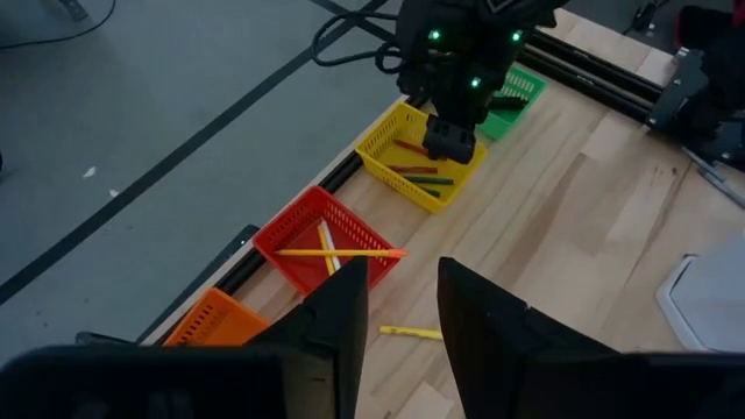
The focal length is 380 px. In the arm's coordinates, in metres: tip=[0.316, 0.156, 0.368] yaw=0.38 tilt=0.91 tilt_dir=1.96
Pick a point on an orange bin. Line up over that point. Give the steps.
Orange bin: pixel (205, 320)
Going straight down, the gripper lands at: (389, 404)
Offset right in the image ≈ -0.216 m
Offset up in the image ≈ 0.085 m
Image right, in the arm's axes = (cos(yaw), sin(yaw)) = (cos(0.38), sin(0.38)) = (0.929, 0.371)
Image up, in the arm's axes = (-sin(yaw), cos(yaw)) = (-0.371, 0.929)
Move = offset right × image right + offset up × image up = -0.216 × (0.929, 0.371) + 0.085 × (-0.371, 0.929) = (-0.232, -0.001) m
Goal = tip + move = (0.316, 0.156) + (-0.232, -0.001) = (0.084, 0.155) m
Distance to move = √((-0.232)² + (-0.001)²) = 0.232 m
Lined up to begin with (within 0.02 m)? 0.232 ≥ 0.02, so no
